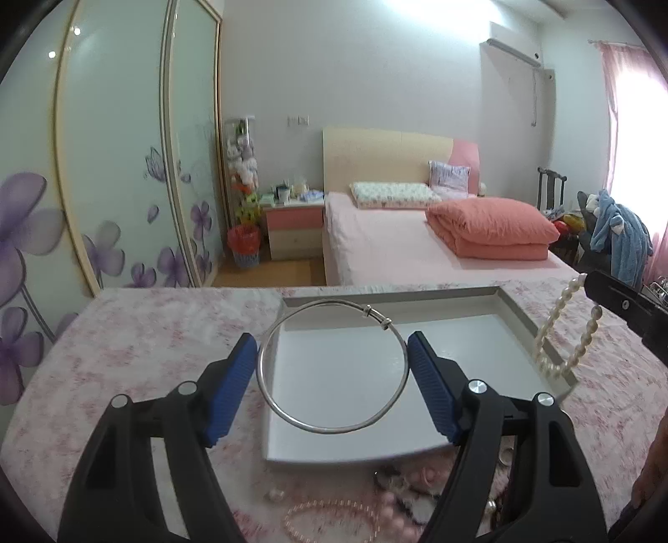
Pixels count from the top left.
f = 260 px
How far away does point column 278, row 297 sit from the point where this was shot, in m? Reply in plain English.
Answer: From the lens, point column 278, row 297 is about 0.381 m away.
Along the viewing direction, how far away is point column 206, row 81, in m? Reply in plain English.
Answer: From the viewpoint of this photo, point column 206, row 81 is 1.384 m away.
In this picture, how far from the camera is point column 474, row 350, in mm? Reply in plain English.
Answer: The distance between the lens and point column 474, row 350 is 272 mm.
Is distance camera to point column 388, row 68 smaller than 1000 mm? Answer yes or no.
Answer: No
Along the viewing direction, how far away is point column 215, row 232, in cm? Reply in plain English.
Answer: The camera sees point column 215, row 232 at a depth of 188.1 cm.
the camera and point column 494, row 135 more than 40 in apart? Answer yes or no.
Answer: Yes
